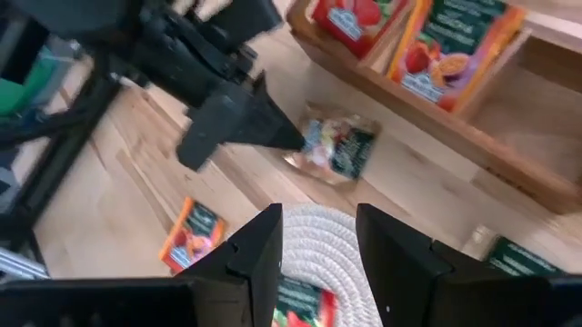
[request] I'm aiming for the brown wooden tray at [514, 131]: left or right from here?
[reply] right
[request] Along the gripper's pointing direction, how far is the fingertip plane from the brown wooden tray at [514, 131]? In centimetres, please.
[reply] 10.5
